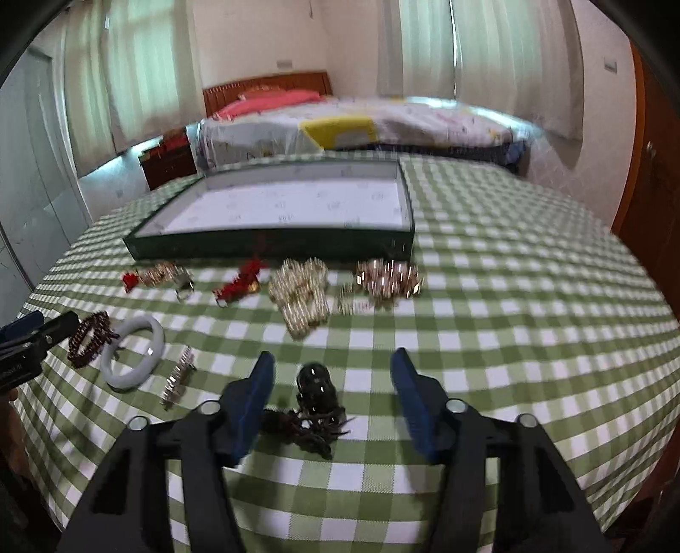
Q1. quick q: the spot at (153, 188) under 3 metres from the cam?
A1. Yes.

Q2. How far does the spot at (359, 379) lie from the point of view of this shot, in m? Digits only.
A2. 0.142

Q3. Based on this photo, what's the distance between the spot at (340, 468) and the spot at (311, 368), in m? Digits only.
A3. 0.056

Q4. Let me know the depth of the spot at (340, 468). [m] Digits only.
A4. 0.102

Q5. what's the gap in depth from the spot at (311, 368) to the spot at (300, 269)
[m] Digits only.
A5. 0.059

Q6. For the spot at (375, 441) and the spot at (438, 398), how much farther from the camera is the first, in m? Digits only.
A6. 0.033

